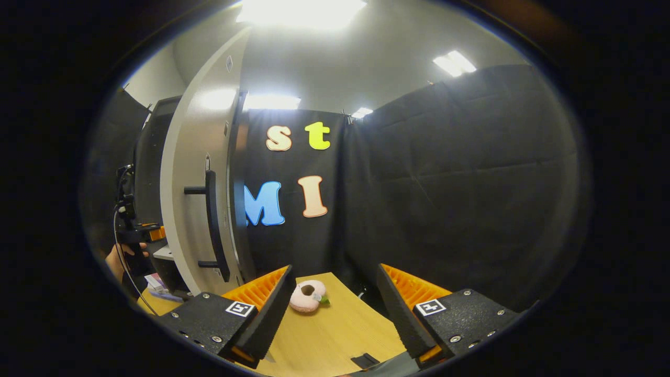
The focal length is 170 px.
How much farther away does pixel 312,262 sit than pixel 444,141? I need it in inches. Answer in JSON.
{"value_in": 14.2}
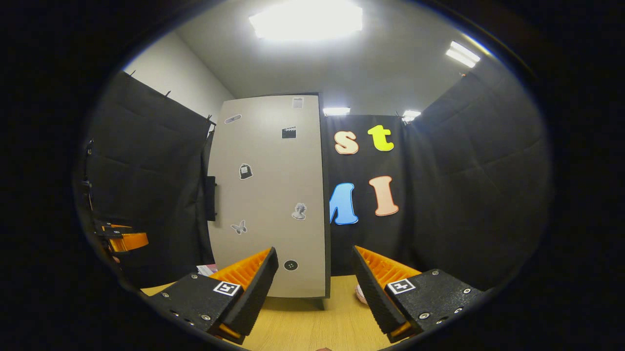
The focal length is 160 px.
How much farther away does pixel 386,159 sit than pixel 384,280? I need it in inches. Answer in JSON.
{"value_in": 36.2}
